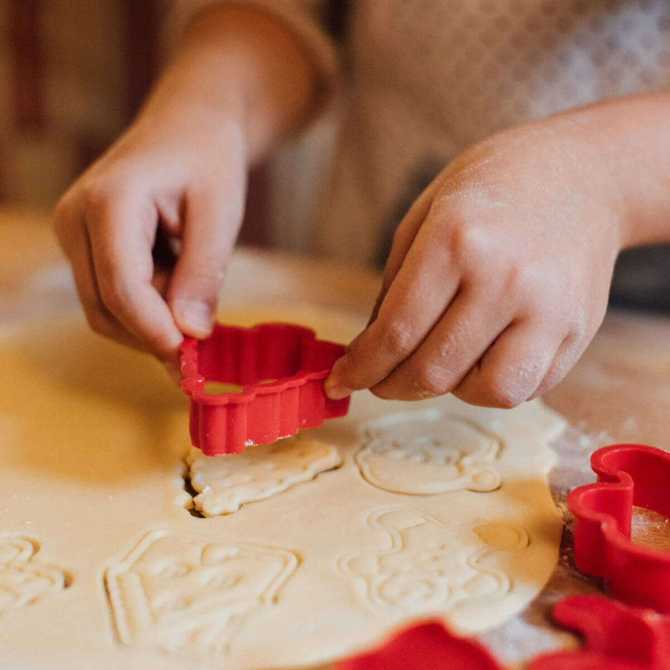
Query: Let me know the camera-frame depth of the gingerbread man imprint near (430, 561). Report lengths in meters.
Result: 0.310 meters
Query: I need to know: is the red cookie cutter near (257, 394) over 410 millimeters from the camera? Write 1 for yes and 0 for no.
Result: 0
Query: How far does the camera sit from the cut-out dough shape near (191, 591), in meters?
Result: 0.296 meters
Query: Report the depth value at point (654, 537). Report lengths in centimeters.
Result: 32.4 centimeters
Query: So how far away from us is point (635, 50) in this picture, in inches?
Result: 17.6 inches
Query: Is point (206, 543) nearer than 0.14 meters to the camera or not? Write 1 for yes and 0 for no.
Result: 0
